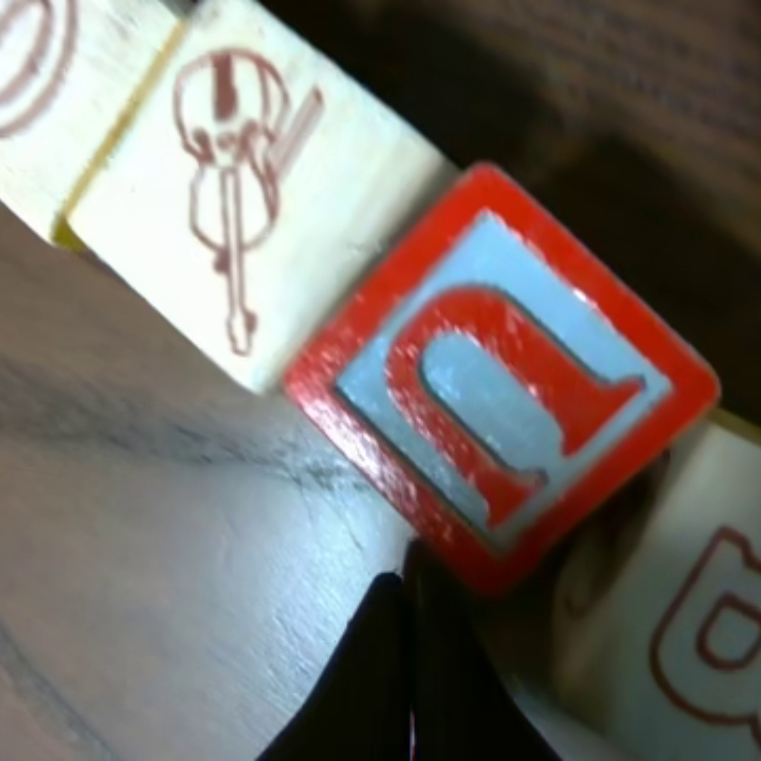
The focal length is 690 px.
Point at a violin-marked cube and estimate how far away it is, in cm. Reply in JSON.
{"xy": [246, 193], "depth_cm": 6.7}
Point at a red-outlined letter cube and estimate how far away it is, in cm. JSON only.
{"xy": [499, 381], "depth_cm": 6.2}
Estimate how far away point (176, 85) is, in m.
0.07
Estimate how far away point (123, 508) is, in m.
0.11
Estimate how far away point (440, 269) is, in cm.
6.2
